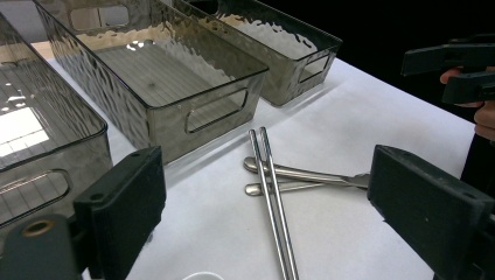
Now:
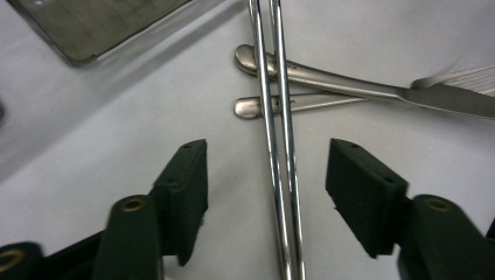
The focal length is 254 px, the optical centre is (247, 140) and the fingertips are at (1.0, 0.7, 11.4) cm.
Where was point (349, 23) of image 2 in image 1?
[309, 146]
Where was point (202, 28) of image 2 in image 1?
[224, 149]
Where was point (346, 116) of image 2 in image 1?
[314, 195]
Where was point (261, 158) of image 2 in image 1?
[263, 218]
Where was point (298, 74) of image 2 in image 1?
[282, 171]
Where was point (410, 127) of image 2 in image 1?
[358, 202]
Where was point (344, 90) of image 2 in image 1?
[311, 178]
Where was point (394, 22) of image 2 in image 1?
[336, 146]
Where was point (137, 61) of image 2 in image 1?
[189, 165]
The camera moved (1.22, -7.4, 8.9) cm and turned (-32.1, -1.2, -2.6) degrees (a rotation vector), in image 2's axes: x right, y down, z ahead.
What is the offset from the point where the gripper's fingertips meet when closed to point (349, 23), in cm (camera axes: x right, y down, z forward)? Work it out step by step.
Match in image 1: (309, 146)
Lens distortion: small
With the camera's turn undone = (309, 146) rotated by (32.1, 1.2, 2.6) degrees = (328, -8)
Disparity in y = -8 - 23 = -31 px
Pixels from centre = -8 - 140 = -148 px
Depth = (focal length · move down - pixels from centre · move ahead) / disparity = (254 · (-7.4) - (-148) · 8.9) / (-31) = (-1879.6 - (-1317.2)) / (-31) = -562.4 / (-31) = 18.1 cm
Right of the camera = (x - centre x) · depth / focal length = (349 - 247) · 18.1 / 254 = 7.3 cm
Down from the camera = (y - centre y) · depth / focal length = (23 - 140) · 18.1 / 254 = -8.3 cm
Offset = (right, down, depth) - fingertips = (7.3, -8.3, 18.1) - (1.0, 0.7, 11.4) = (6.3, -9.0, 6.7) cm
If I closed now, would that point be between the fingertips? no
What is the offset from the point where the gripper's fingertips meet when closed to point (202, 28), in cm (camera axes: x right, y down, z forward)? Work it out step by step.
Match in image 1: (224, 149)
Lens distortion: small
With the camera's turn undone = (224, 149) rotated by (32.1, 1.2, 2.6) degrees = (230, -8)
Disparity in y = -8 - 28 = -36 px
Pixels from centre = -8 - 140 = -148 px
Depth = (focal length · move down - pixels from centre · move ahead) / disparity = (254 · (-7.4) - (-148) · 8.9) / (-36) = (-1879.6 - (-1317.2)) / (-36) = -562.4 / (-36) = 15.6 cm
Right of the camera = (x - centre x) · depth / focal length = (202 - 247) · 15.6 / 254 = -2.8 cm
Down from the camera = (y - centre y) · depth / focal length = (28 - 140) · 15.6 / 254 = -6.9 cm
Offset = (right, down, depth) - fingertips = (-2.8, -6.9, 15.6) - (1.0, 0.7, 11.4) = (-3.8, -7.6, 4.2) cm
If I closed now, would that point be between the fingertips? no
